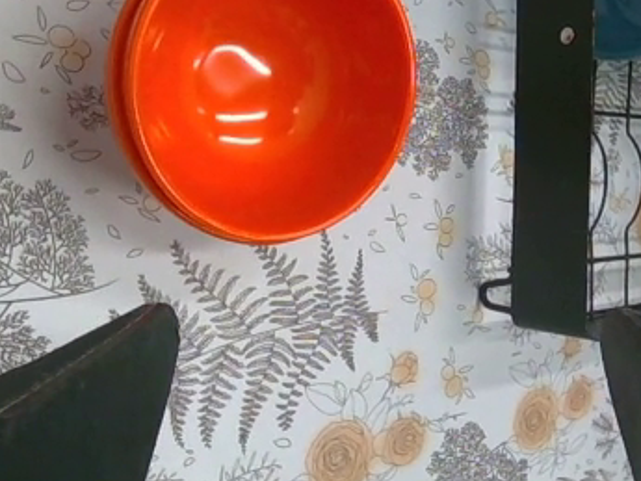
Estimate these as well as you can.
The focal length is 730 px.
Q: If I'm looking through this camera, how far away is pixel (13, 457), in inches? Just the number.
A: 3.6
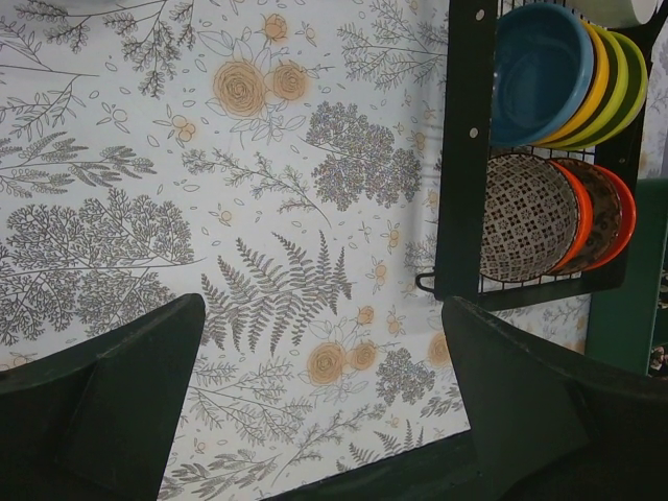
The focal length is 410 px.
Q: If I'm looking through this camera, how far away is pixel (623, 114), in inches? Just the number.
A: 14.6
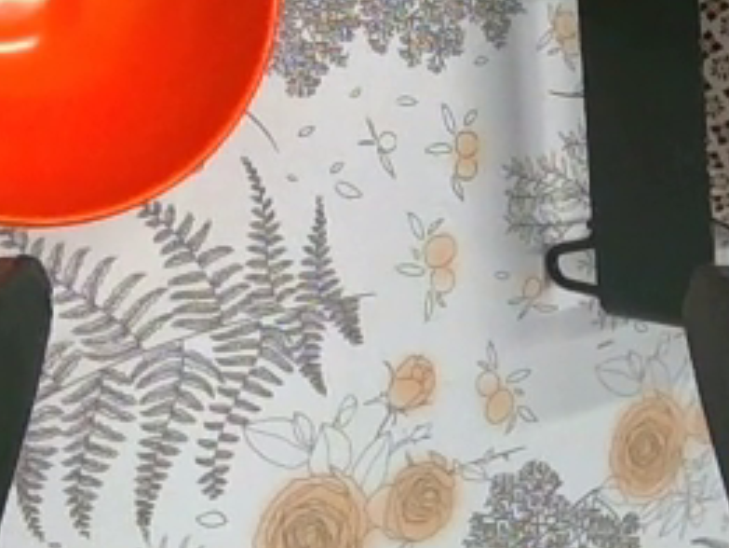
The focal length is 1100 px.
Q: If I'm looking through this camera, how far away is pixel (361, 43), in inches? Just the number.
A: 13.3
